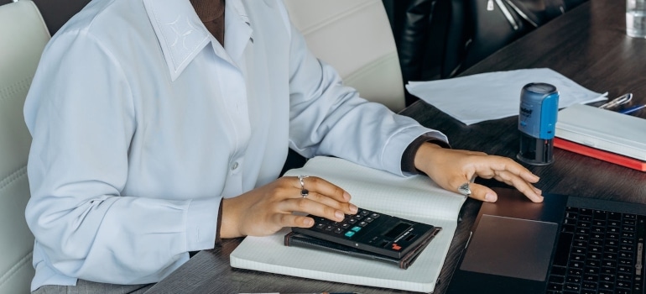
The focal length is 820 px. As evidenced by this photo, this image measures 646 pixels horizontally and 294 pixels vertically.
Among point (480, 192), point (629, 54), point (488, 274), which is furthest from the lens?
point (629, 54)

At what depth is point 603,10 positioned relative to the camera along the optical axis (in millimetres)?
2209

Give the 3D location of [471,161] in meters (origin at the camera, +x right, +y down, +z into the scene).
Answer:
(0.22, 0.02, 1.24)

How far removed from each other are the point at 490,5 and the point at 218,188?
49.1 inches

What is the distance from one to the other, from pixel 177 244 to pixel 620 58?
3.90 ft

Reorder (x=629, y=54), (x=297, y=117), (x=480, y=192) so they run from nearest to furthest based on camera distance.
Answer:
(x=480, y=192)
(x=297, y=117)
(x=629, y=54)

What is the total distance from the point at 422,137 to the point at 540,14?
1.10 metres

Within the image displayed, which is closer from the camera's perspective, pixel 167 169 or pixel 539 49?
pixel 167 169

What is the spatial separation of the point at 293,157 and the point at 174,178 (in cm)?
61

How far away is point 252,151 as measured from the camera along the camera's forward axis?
1417mm

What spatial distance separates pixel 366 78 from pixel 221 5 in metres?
0.75

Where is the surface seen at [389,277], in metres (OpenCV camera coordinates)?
(0.08, 0.15, 0.95)

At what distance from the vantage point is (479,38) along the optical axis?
2322 millimetres

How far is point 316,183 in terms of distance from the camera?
110cm

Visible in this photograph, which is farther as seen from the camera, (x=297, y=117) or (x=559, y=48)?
(x=559, y=48)

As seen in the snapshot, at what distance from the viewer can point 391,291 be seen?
0.95m

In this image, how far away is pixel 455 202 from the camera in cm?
114

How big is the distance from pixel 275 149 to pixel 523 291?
25.0 inches

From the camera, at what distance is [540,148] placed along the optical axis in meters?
1.32

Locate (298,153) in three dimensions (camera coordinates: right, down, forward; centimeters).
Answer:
(-5, 1, 167)

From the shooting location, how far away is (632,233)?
3.47 feet

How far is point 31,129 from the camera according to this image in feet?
3.77
